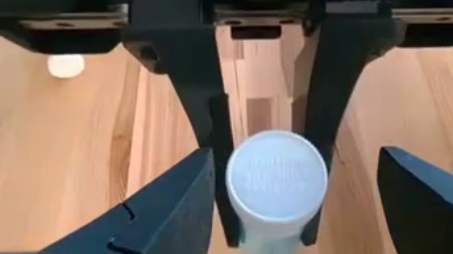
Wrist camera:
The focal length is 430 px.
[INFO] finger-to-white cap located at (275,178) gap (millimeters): 8
